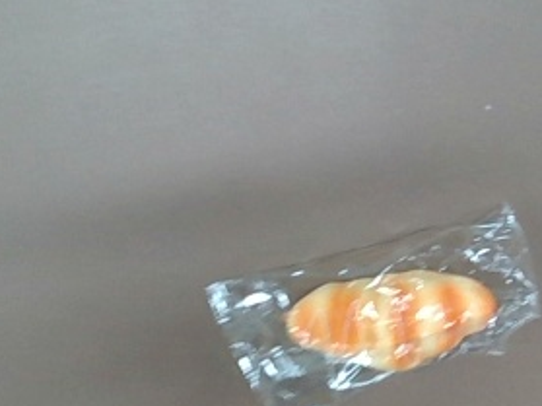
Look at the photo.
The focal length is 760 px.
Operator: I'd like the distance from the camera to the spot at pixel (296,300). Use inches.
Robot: 19.6 in.
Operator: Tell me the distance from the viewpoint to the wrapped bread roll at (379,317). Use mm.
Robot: 480 mm.
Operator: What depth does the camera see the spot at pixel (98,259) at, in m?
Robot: 0.493 m.
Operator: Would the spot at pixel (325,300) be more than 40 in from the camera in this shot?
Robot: No.
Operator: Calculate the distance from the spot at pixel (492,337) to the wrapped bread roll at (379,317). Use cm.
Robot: 8.5 cm.
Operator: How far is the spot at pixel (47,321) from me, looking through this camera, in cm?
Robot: 49.9 cm.
